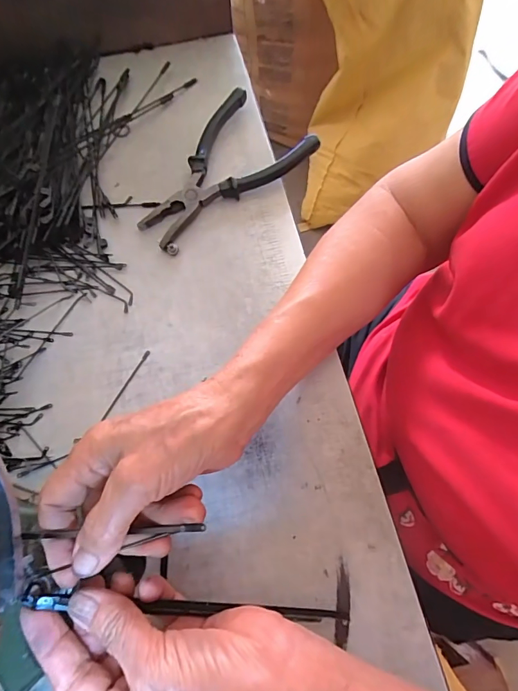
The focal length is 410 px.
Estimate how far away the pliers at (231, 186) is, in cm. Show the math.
Edge pixels: (245, 101), (137, 229)
Actual size parallel to the image plane ≈ 15.4 cm
Size in the image = sqrt((245 - 137)^2 + (229 - 101)^2) = 167 px
Distance = focal length * actual size / size in the image = 410 * 15.4 / 167 = 37.8 cm
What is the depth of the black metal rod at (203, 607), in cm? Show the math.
Edge pixels: (20, 601), (347, 613)
Actual size parallel to the image plane ≈ 19.1 cm
Size in the image = sqrt((347 - 20)^2 + (613 - 601)^2) = 327 px
Distance = focal length * actual size / size in the image = 410 * 19.1 / 327 = 23.9 cm
